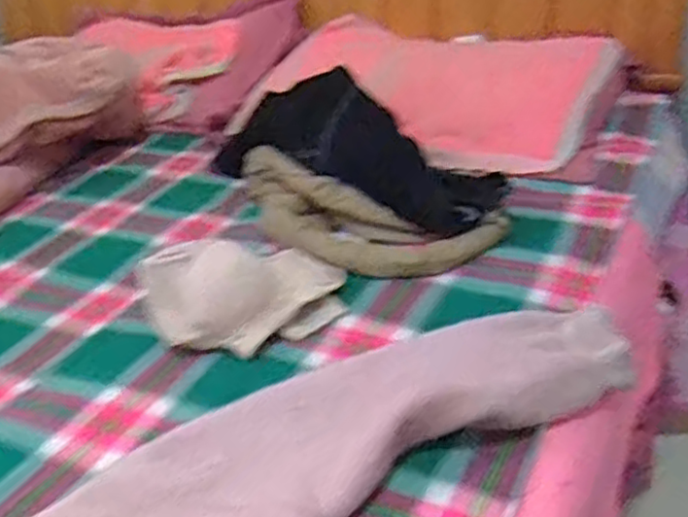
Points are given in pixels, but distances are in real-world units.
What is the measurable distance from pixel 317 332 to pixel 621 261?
53.2 cm

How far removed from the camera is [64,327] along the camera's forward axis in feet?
2.903

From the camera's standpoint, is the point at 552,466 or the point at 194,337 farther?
the point at 194,337

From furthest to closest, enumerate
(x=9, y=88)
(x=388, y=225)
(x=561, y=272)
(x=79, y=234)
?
1. (x=9, y=88)
2. (x=79, y=234)
3. (x=388, y=225)
4. (x=561, y=272)

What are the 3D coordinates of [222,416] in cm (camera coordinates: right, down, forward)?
(-10.9, 14.1, 62.5)

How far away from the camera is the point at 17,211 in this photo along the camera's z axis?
4.014ft

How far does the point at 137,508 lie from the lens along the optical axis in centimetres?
55.7

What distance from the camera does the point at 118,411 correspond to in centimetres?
72.5

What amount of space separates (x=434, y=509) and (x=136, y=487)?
0.245m

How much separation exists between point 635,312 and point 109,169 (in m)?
0.941

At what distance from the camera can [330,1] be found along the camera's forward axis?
1.807m

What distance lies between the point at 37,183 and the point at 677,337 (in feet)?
3.698

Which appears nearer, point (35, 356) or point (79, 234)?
point (35, 356)

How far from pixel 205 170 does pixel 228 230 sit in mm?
261

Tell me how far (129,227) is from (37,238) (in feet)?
0.499

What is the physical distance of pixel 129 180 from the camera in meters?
1.261

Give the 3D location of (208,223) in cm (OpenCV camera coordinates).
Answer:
(-20.6, -5.4, 106.4)

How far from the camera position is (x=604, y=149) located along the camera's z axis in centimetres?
109.4

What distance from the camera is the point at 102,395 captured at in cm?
75.4

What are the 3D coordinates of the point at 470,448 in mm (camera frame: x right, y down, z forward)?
(113, 169, 622)

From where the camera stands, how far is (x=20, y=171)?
120.2cm

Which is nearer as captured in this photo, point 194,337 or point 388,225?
point 194,337

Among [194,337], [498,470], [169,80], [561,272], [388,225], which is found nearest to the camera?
[498,470]
